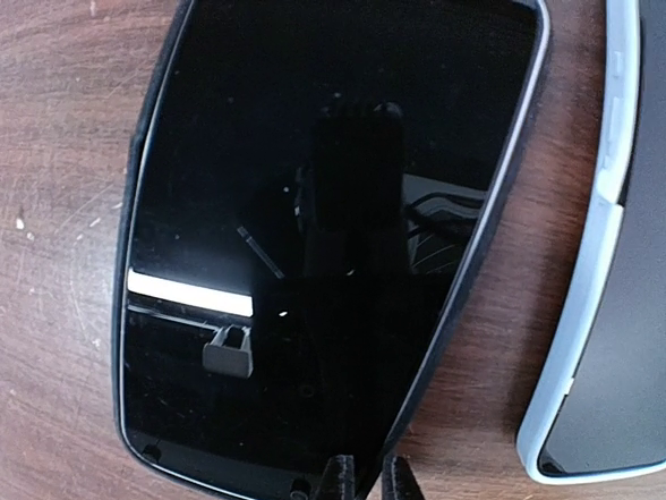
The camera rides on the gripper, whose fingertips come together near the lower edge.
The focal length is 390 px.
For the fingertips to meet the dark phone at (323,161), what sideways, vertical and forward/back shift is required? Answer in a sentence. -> The arm brings its fingertips to the dark phone at (323,161) by translating the gripper 9 millimeters left, 78 millimeters up and 4 millimeters forward.
